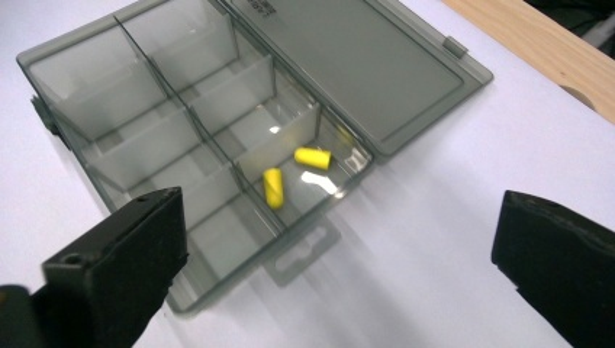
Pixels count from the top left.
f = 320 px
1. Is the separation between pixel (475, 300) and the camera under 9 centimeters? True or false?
false
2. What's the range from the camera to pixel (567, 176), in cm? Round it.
22 centimeters
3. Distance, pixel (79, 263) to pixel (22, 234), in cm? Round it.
20 centimeters
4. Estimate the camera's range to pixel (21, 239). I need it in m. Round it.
0.20 meters
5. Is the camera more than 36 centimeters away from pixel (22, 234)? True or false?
false
